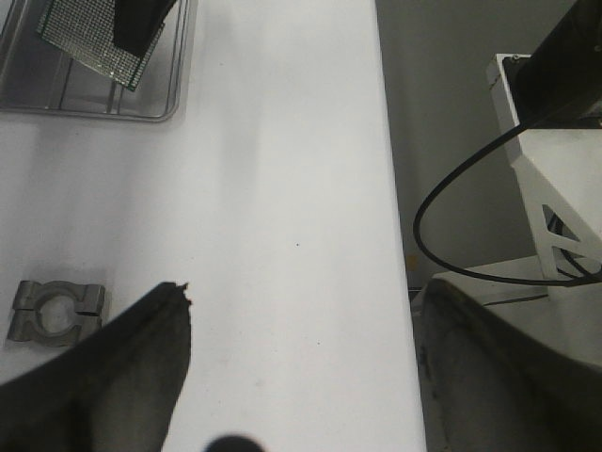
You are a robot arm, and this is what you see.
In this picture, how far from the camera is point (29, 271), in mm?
Roughly 311 mm.
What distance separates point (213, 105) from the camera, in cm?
That's 38.3 cm.
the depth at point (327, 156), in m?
It's roughly 0.378 m from the lens.
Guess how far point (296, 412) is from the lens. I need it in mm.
It's 300 mm away.
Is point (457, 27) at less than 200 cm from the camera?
yes
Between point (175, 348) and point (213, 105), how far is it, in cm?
It's about 30.4 cm.
